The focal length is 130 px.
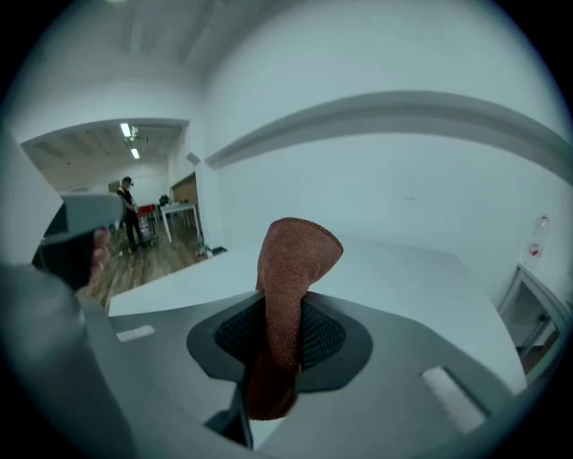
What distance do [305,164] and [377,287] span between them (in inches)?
31.43

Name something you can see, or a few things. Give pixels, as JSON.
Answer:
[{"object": "cloth", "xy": [295, 261]}]

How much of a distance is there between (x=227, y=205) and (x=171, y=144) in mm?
4309

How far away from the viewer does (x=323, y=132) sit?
71.4 cm

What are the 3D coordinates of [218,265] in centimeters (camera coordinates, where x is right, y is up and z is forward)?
(-23.8, -14.3, 44.0)

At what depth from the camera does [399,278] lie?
1.135 ft

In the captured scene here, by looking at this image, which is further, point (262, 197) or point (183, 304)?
point (262, 197)

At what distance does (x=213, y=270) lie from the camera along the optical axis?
0.412 meters

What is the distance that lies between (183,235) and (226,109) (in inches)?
114.43

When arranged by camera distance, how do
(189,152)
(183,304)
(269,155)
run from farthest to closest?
(189,152) > (269,155) > (183,304)

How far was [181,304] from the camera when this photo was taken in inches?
10.26

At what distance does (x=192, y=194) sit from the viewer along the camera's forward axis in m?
2.727

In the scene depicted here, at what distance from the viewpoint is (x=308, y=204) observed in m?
0.914

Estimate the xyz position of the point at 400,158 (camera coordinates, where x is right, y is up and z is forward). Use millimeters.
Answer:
(563, 327, 501)

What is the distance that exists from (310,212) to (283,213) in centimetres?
24.8

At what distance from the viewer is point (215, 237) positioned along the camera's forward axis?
1.983 m

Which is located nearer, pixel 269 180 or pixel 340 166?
pixel 340 166

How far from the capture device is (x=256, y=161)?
45.47 inches
